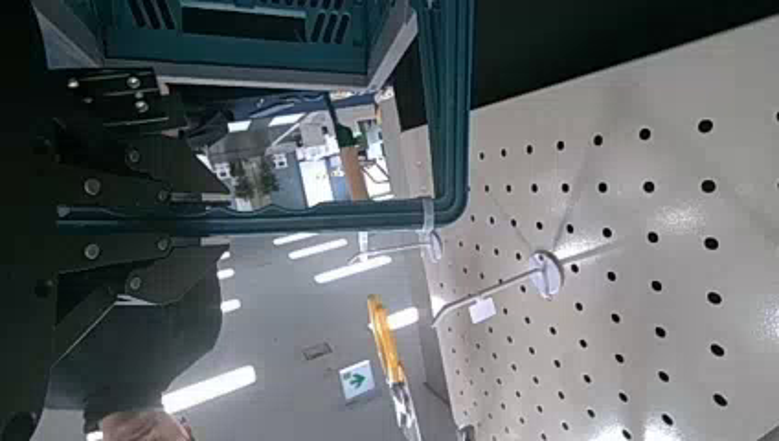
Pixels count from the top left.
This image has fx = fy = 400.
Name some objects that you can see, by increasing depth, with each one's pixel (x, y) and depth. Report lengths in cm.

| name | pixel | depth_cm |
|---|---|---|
| white pegboard | [654, 180] | 21.3 |
| metal pegboard hook | [546, 274] | 30.1 |
| yellow handled tool | [384, 339] | 43.3 |
| white ceiling light | [191, 394] | 331.9 |
| white ceiling light | [403, 318] | 394.6 |
| white ceiling light | [324, 247] | 479.9 |

